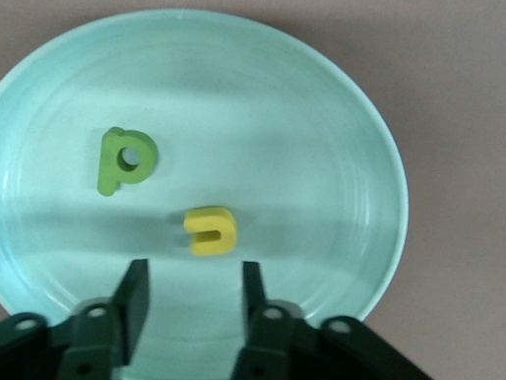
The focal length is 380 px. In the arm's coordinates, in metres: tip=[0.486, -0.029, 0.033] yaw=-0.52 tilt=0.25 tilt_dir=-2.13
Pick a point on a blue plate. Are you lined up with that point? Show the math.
Blue plate: pixel (266, 134)
Spot straight below the gripper: (199, 254)
Error right in the image: about 0.031 m
Error up in the image: about 0.057 m
Image right, in the arm's axes = (cos(yaw), sin(yaw)) = (cos(-0.52), sin(-0.52)) = (0.868, -0.497)
Image up, in the arm's axes = (-sin(yaw), cos(yaw)) = (0.497, 0.868)
Move = error right * image right + error up * image up = 0.031 * (0.868, -0.497) + 0.057 * (0.497, 0.868) = (0.055, 0.034) m
Target = tip + move = (0.486, -0.029) + (0.055, 0.034) = (0.541, 0.005) m
Distance to move = sqrt(0.055^2 + 0.034^2) = 0.065 m
Lined up (within 0.02 m)? 0.065 >= 0.02, so no
